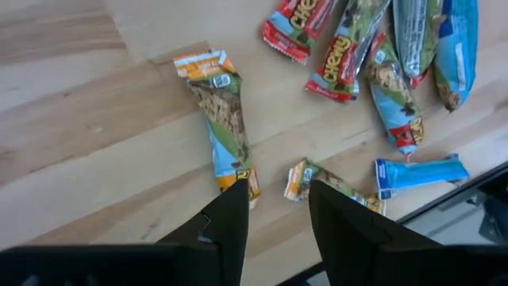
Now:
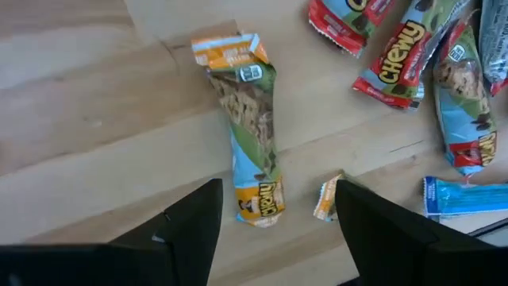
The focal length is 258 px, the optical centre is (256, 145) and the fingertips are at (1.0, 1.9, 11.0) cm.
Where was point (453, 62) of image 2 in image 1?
[377, 63]
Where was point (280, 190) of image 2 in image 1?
[254, 176]
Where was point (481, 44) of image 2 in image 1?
[399, 49]
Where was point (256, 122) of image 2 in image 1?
[229, 119]
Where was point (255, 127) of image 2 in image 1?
[228, 123]
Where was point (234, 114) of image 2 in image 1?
[211, 114]
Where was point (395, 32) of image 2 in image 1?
[330, 43]
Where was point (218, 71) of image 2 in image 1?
[196, 80]
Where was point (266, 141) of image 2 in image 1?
[238, 135]
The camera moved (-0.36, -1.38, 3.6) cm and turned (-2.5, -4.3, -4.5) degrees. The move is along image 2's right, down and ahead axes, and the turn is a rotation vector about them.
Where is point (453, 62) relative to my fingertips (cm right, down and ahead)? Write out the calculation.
Match in image 1: (377, 63)
Lens distortion: small
With the camera's turn undone = (377, 63) rotated by (2.5, 4.3, 4.5) degrees = (411, 58)
Disparity in x = 411 − 453 = -42 px
Pixels from centre = 411 − 256 = 155 px
Depth = (focal length × move right − pixels from centre × move ahead) ÷ disparity = (258 × (-0.36) − 155 × 3.6) ÷ (-42) = (-92.88 − 558) ÷ (-42) = -650.88 ÷ (-42) = 15.5 cm
Right of the camera ≈ 12.0 cm
Down from the camera ≈ -5.1 cm
Offset = (right, down, depth) − fingertips = (12.0, -5.1, 15.5) − (1.0, 1.9, 11.0) = (11.0, -7.0, 4.5) cm
Would the fingertips close on that exact spot? no
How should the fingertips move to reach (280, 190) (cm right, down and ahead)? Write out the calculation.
Match in image 1: (254, 176)
Lens distortion: small
With the camera's turn undone = (254, 176) rotated by (2.5, 4.3, 4.5) degrees = (271, 165)
Disparity in y = 165 − 190 = -25 px
Pixels from centre = 165 − 145 = 20 px
Depth = (focal length × move down − pixels from centre × move ahead) ÷ disparity = (258 × (-1.38) − 20 × 3.6) ÷ (-25) = (-356.04 − 72) ÷ (-25) = -428.04 ÷ (-25) = 17.1 cm
Right of the camera = (x − centre x) × depth ÷ focal length = (280 − 256) × 17.1 ÷ 258 = 1.6 cm
Down from the camera = (y − centre y) × depth ÷ focal length = (190 − 145) × 17.1 ÷ 258 = 3.0 cm
Offset = (right, down, depth) − fingertips = (1.6, 3.0, 17.1) − (1.0, 1.9, 11.0) = (0.6, 1.1, 6.1) cm
Would the fingertips close on that exact spot? no
